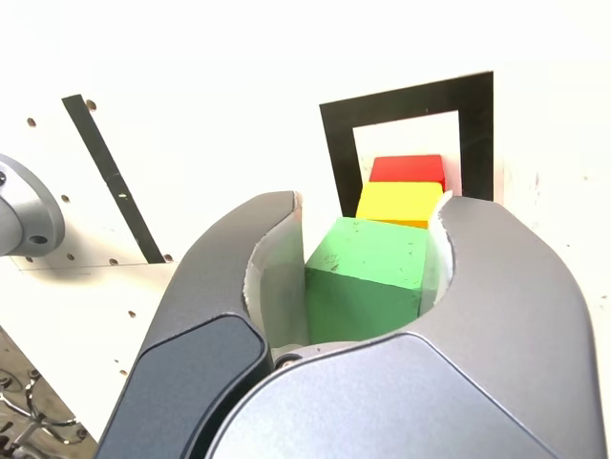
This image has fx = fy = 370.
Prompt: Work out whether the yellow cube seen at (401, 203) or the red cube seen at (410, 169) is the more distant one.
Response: The red cube

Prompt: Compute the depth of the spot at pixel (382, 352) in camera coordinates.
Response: 6 cm

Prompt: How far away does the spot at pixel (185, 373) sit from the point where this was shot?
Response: 6 cm

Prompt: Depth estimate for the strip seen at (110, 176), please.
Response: 30 cm

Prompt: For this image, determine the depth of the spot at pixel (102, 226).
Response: 33 cm

